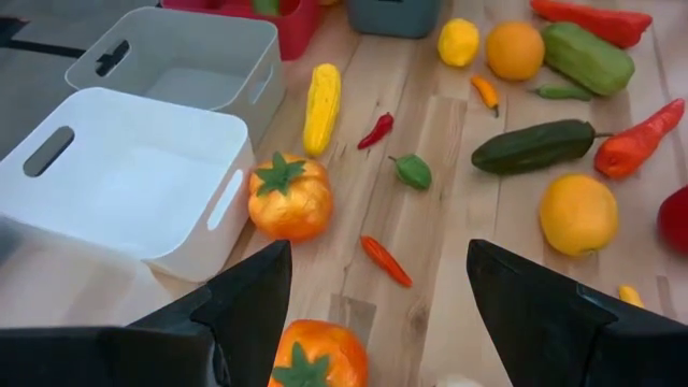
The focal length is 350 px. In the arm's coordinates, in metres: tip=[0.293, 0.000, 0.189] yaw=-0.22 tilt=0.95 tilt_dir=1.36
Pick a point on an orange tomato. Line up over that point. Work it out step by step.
Orange tomato: at (312, 358)
Where the gripper would land: (368, 355)
Gap right in the picture ≈ -0.036 m
Gap up in the picture ≈ -0.006 m
Picture right, in the arm's axes = (cos(yaw), sin(yaw)) = (cos(-0.22), sin(-0.22)) = (0.976, -0.218)
Picture up, in the arm's axes = (-sin(yaw), cos(yaw)) = (0.218, 0.976)
Move = gap right × picture right + gap up × picture up = -0.036 × (0.976, -0.218) + (-0.006) × (0.218, 0.976) = (-0.036, 0.002) m
Goal = tip + move = (0.293, 0.000) + (-0.036, 0.002) = (0.257, 0.002) m
Length of the move = √((-0.036)² + 0.002²) = 0.036 m
Already lined up (within 0.02 m)? 0.036 ≥ 0.02, so no
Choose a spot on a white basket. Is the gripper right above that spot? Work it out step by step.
White basket: at (118, 171)
Where the gripper would land: (368, 355)
Gap right in the picture ≈ -0.267 m
Gap up in the picture ≈ 0.193 m
Picture right, in the arm's axes = (cos(yaw), sin(yaw)) = (cos(-0.22), sin(-0.22)) = (0.976, -0.218)
Picture up, in the arm's axes = (-sin(yaw), cos(yaw)) = (0.218, 0.976)
Move = gap right × picture right + gap up × picture up = -0.267 × (0.976, -0.218) + 0.193 × (0.218, 0.976) = (-0.219, 0.247) m
Goal = tip + move = (0.293, 0.000) + (-0.219, 0.247) = (0.074, 0.247) m
Length of the move = √((-0.219)² + 0.247²) = 0.330 m
Lined up (within 0.02 m)? 0.330 ≥ 0.02, so no
